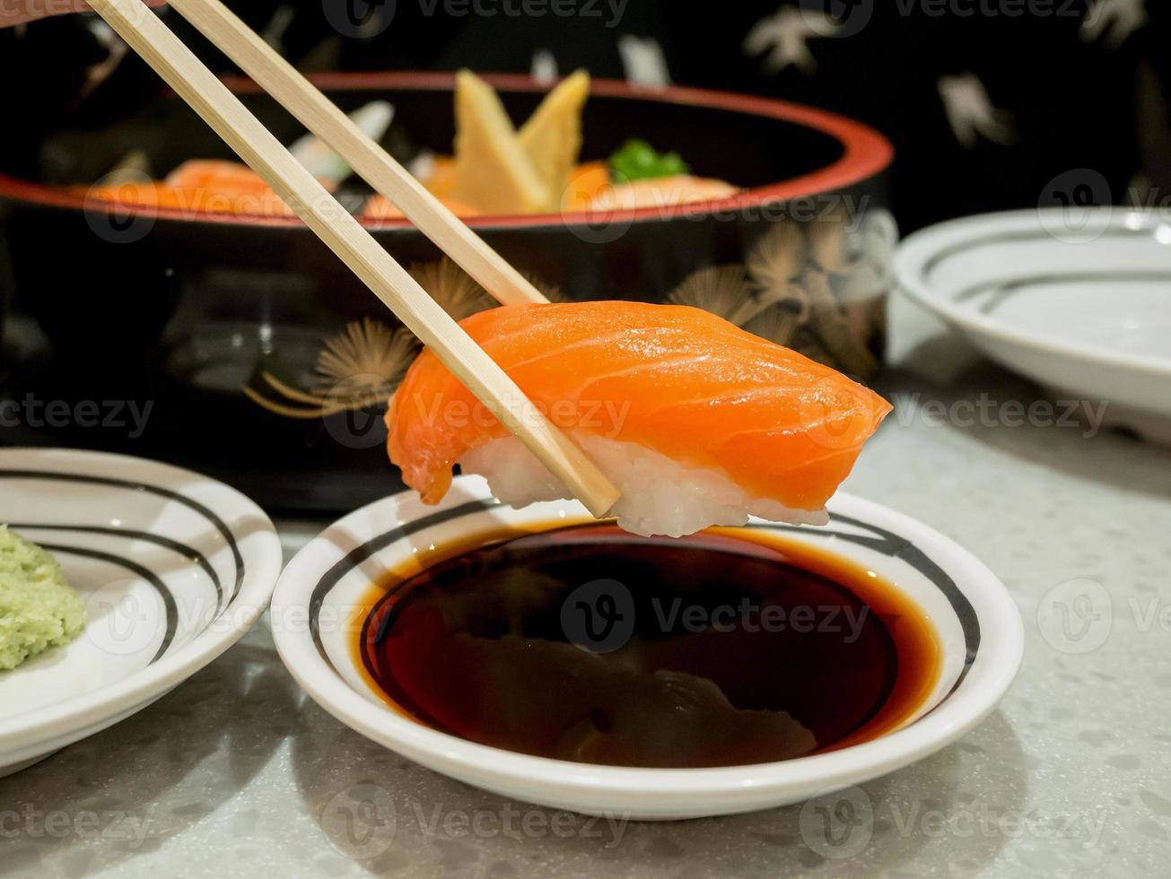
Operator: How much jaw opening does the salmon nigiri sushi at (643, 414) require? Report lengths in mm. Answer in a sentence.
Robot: The true width of the salmon nigiri sushi at (643, 414) is 31 mm.
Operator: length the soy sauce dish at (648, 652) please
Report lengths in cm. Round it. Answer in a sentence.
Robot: The longest measurement of the soy sauce dish at (648, 652) is around 11 cm.
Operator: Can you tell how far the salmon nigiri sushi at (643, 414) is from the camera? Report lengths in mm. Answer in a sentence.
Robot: The distance between the lens and the salmon nigiri sushi at (643, 414) is 242 mm.
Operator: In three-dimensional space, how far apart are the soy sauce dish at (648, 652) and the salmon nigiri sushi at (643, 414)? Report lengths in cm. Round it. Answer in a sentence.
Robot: The 3D distance between the soy sauce dish at (648, 652) and the salmon nigiri sushi at (643, 414) comes to 4 cm.
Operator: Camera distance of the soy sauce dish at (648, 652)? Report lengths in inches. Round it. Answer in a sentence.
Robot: The distance from the camera to the soy sauce dish at (648, 652) is 10 in.
